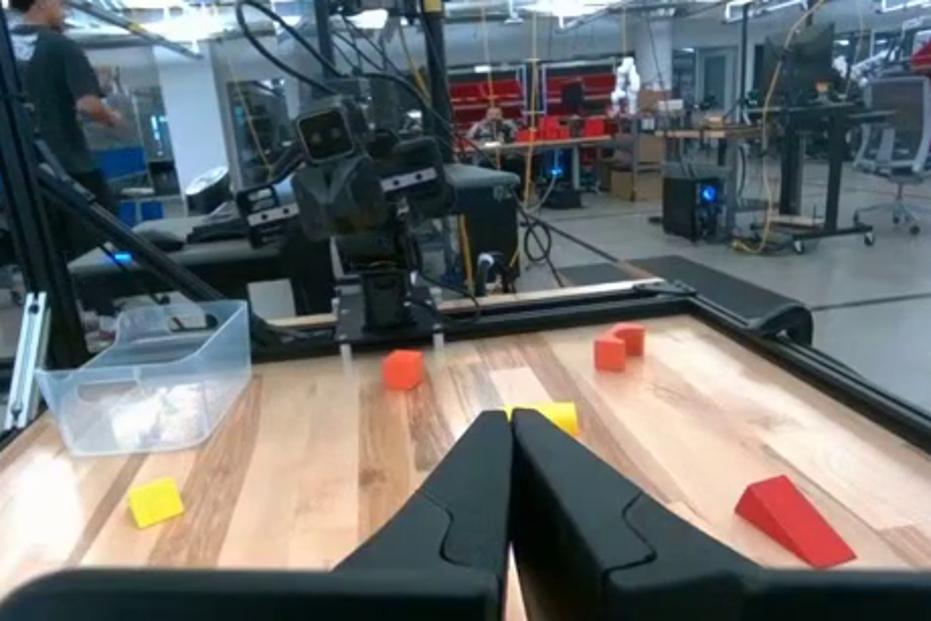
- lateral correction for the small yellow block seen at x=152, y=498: left
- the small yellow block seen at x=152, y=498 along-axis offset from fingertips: 12 in
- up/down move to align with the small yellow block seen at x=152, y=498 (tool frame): down 9 in
